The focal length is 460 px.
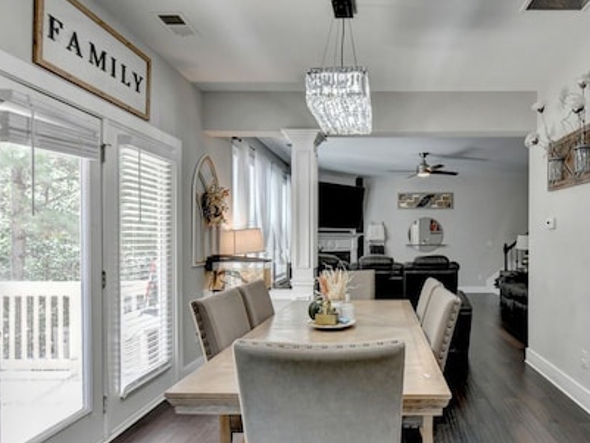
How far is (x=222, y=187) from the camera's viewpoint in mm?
5287

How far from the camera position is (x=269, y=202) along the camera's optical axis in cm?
776

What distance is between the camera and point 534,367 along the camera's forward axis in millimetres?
4170

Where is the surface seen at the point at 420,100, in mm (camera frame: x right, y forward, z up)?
(1259, 4486, 1203)

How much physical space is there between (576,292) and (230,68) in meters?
3.43

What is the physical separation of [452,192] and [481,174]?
0.76 metres

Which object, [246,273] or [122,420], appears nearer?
[122,420]

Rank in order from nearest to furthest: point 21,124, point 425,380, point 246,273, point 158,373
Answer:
1. point 425,380
2. point 21,124
3. point 158,373
4. point 246,273

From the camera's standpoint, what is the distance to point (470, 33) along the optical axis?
313cm

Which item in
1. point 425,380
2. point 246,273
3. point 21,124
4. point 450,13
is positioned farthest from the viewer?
point 246,273

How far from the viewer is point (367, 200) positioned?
1075 centimetres

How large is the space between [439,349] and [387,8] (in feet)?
6.86

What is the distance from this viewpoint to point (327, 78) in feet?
9.75

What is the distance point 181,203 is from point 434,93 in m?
2.64

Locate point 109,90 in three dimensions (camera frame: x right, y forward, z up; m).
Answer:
(-1.17, 3.20, 0.84)

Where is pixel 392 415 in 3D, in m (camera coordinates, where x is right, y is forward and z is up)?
(0.31, 1.41, -0.62)

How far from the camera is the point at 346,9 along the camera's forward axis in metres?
2.89

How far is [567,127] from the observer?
11.8 feet

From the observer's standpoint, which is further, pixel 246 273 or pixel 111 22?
pixel 246 273

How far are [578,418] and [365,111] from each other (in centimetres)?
268

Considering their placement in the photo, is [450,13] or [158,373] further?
[158,373]

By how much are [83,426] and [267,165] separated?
5.22 metres

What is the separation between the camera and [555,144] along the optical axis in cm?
375
